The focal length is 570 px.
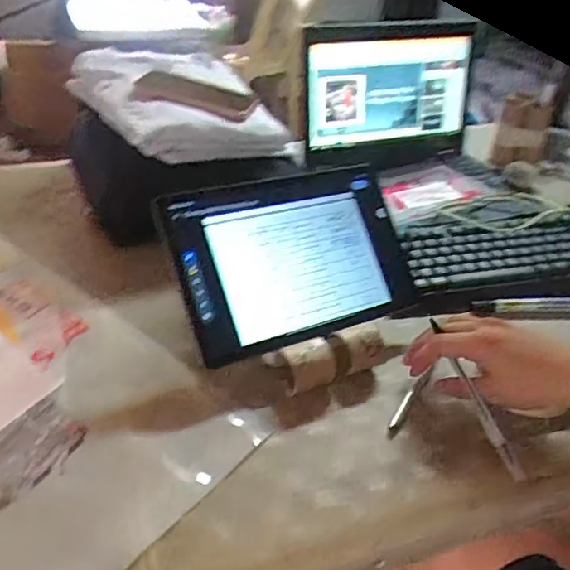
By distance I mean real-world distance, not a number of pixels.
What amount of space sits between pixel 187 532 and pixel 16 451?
15.9cm

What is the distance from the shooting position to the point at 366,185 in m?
0.627

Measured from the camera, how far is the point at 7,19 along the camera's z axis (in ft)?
7.739

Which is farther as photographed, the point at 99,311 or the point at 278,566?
the point at 99,311

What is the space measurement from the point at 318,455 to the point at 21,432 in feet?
0.798

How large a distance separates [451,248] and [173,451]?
432 millimetres

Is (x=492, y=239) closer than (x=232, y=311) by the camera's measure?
No

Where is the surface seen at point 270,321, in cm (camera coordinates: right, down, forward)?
(-1.4, 3.4, 53.2)

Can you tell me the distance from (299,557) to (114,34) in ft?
7.568

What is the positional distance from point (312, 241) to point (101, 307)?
233 mm

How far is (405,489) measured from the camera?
45.2 cm

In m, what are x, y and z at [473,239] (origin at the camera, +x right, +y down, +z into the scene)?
(0.243, -0.058, 0.732)

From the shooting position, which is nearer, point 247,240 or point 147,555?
point 147,555

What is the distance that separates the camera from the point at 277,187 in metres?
0.578

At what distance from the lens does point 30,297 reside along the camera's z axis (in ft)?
2.001

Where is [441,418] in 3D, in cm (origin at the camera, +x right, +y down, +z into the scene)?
(14.3, 12.2, 52.0)

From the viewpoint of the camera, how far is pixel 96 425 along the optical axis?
0.481 meters

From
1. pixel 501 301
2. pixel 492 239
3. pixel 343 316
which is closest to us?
pixel 343 316

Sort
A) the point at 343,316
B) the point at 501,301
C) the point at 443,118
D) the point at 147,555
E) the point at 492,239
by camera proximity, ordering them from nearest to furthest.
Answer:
the point at 147,555 < the point at 343,316 < the point at 501,301 < the point at 492,239 < the point at 443,118

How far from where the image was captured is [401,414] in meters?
0.510

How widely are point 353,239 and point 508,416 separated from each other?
0.741 ft

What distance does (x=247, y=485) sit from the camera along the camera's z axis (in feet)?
1.449

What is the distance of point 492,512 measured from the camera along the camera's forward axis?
1.449ft
